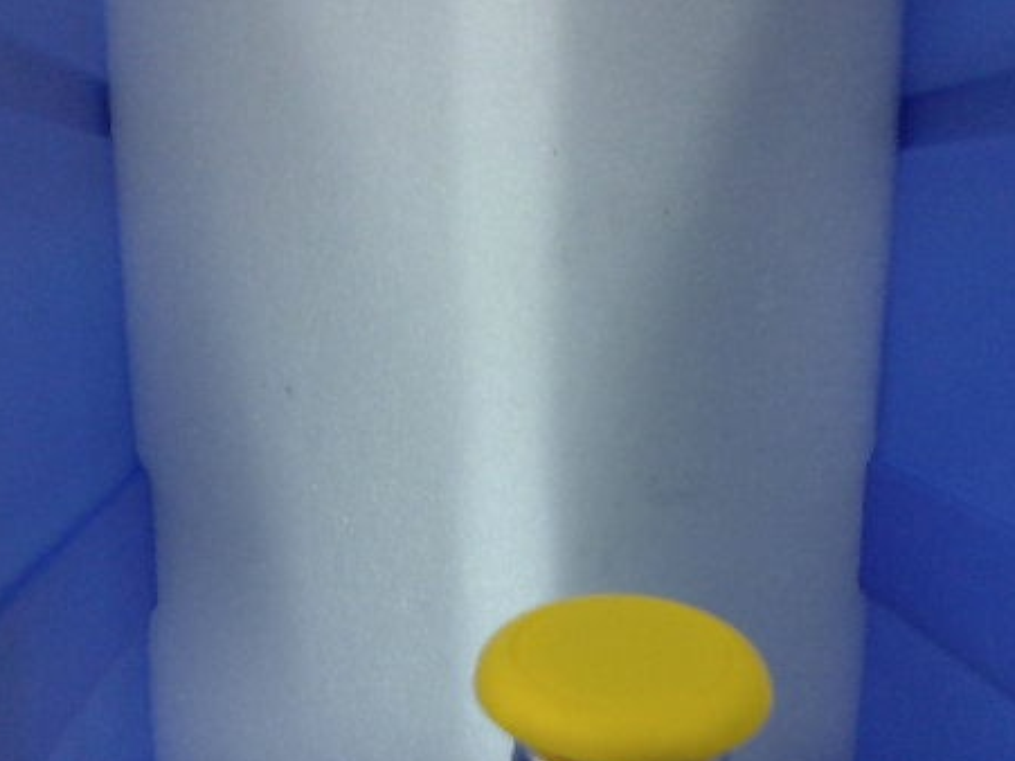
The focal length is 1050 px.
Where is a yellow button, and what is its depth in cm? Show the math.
Position in the image: (611, 681)
Opposite edges: (475, 684), (770, 684)
Span in the image = 770 - 475 = 295 px
Real span ≈ 4.1 cm
Depth = focal length * real span / span in the image = 1050 * 4.1 / 295 = 14.6 cm
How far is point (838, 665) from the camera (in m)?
0.253
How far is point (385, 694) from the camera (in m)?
0.246
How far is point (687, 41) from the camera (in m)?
0.221
